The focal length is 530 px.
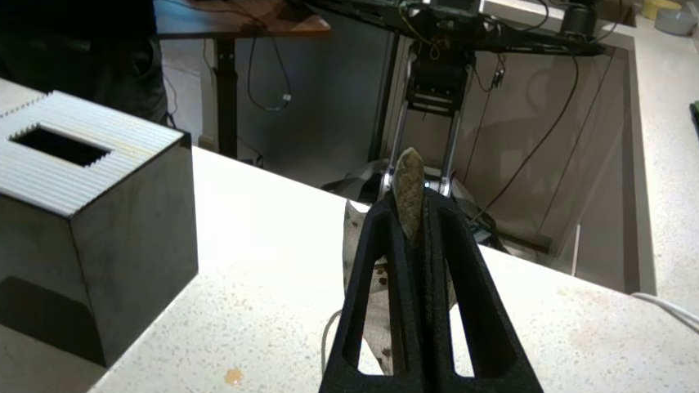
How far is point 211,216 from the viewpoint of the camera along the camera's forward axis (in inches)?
23.24

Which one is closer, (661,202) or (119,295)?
(119,295)

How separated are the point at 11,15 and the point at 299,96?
0.953m

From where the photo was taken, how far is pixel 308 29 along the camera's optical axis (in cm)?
128.7

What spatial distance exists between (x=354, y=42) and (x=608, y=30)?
69.7 cm

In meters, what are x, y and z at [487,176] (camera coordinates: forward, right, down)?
(1.674, 0.439, -0.059)

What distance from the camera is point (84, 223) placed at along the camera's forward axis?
35.1 centimetres

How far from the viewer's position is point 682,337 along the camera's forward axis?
1.664ft

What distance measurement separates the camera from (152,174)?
0.407m

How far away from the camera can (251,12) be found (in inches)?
53.15

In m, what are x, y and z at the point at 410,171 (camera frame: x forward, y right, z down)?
(0.116, 0.013, -0.005)

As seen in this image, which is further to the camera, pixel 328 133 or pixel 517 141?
pixel 328 133

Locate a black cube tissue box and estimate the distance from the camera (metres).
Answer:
[57,218], 0.340 metres

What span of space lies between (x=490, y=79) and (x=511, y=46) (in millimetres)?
234

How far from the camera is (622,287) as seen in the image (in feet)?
2.388

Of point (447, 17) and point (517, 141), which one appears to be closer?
point (447, 17)

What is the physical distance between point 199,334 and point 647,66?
1.181 meters

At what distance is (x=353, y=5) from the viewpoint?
1.390 metres
